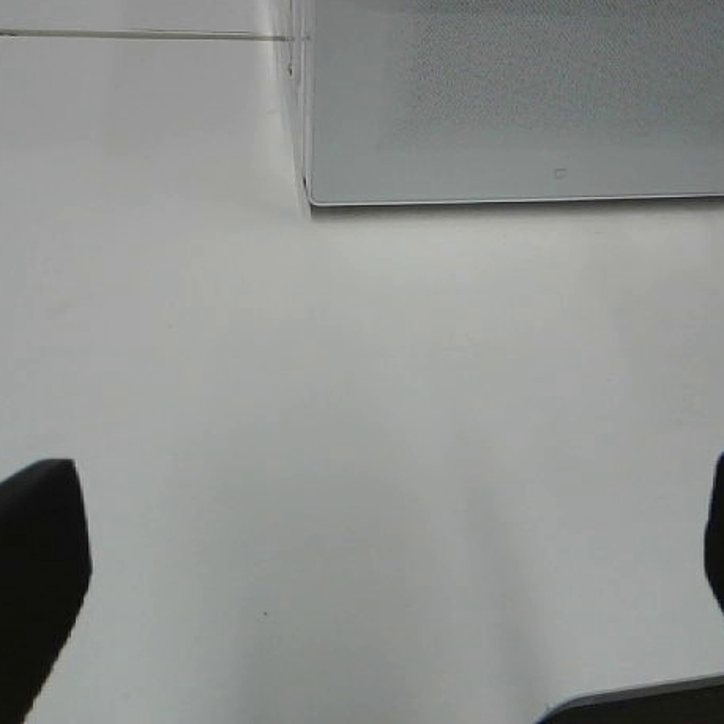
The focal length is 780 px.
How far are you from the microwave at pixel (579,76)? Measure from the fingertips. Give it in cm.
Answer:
about 40 cm
